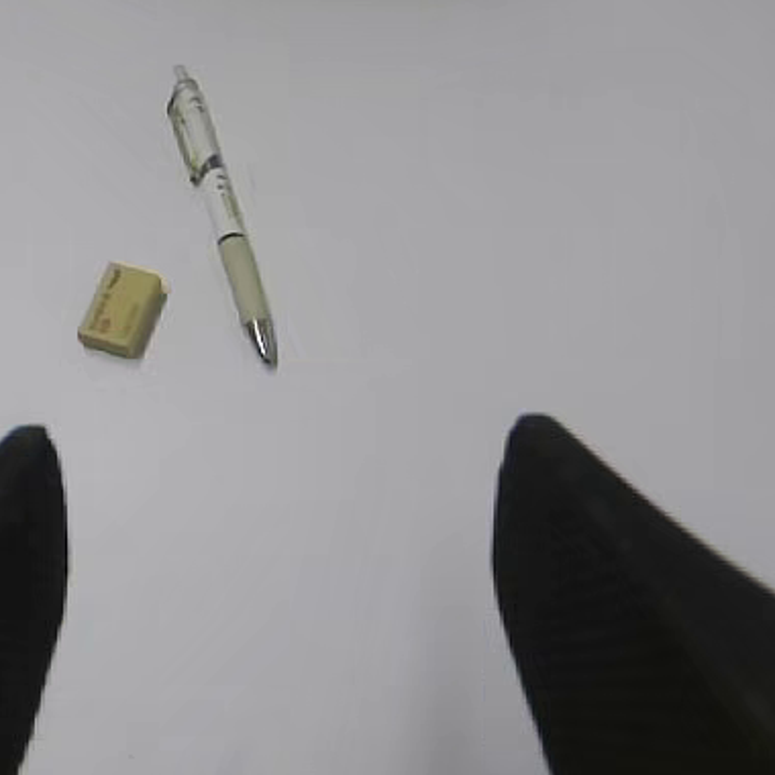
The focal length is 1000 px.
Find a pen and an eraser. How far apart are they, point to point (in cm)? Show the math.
Pen: at (223, 217), depth ≈ 39.5 cm
Eraser: at (123, 306), depth ≈ 37.0 cm
Difference across the image ≈ 5.0 cm
Depth difference = 39.5 - 37.0 = 2.5 cm
Total distance = √(difference across the image² + depth difference²) = √(5.0² + 2.5²) = 5.6 cm
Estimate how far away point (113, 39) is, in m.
0.45
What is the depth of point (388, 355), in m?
0.37
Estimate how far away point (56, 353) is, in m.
0.37
